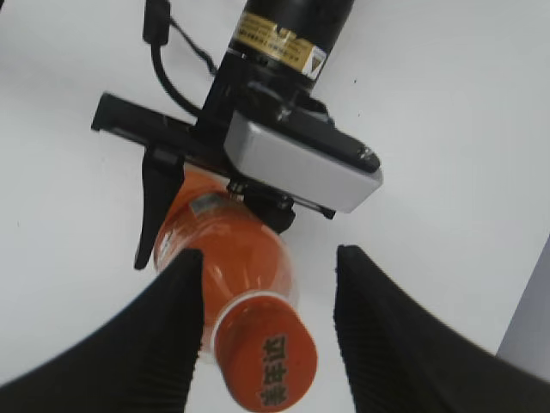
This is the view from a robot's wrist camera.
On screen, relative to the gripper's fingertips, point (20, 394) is lower.
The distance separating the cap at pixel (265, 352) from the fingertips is 2 centimetres.
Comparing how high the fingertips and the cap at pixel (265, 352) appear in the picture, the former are higher.
